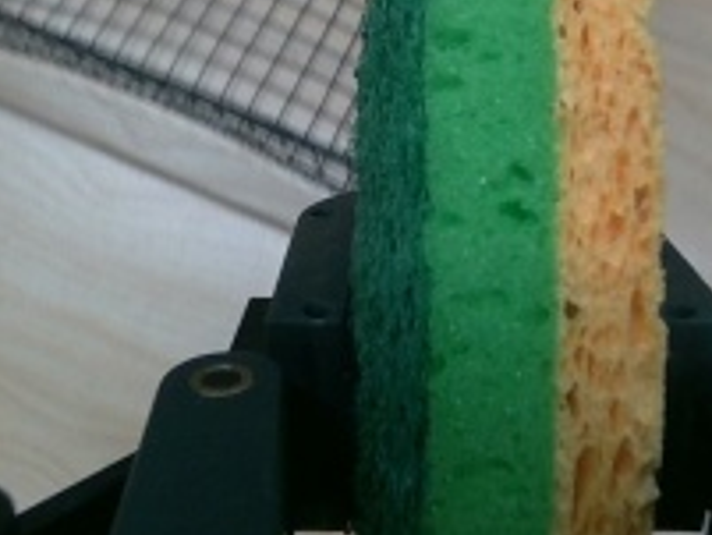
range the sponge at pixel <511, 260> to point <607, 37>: 21 mm
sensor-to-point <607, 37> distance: 64 mm
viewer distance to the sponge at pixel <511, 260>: 63 mm
